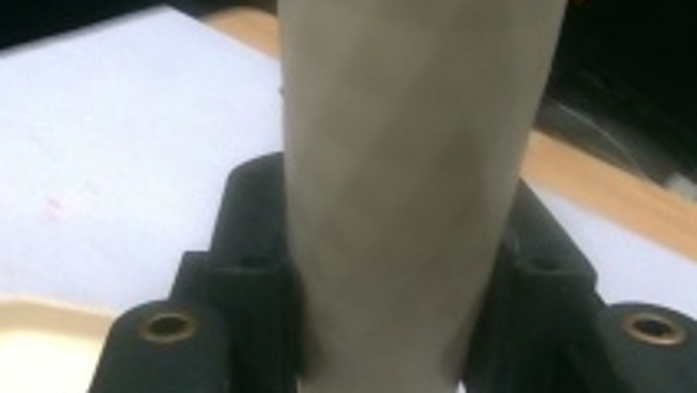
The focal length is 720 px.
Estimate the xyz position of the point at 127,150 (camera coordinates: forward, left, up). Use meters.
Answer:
(0.436, 0.137, 0.029)

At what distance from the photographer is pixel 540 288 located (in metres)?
0.078

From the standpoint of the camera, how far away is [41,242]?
0.358m

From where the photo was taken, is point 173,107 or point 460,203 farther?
point 173,107

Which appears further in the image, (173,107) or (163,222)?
(173,107)

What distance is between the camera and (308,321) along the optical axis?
0.084 m

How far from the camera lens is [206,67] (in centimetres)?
54.0

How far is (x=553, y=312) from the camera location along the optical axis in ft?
0.258

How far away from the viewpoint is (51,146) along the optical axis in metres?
0.429

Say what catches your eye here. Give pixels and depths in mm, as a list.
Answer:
- upright brush handle (421, 130): 63 mm

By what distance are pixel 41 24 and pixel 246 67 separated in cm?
82.9

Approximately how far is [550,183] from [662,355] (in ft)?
1.418

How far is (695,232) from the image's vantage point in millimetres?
459

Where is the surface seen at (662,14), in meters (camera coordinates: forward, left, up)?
(1.681, -0.717, 0.418)

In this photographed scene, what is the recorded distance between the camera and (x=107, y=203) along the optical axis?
39.1 cm

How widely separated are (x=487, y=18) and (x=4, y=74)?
1.681 feet

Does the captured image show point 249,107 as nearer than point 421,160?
No
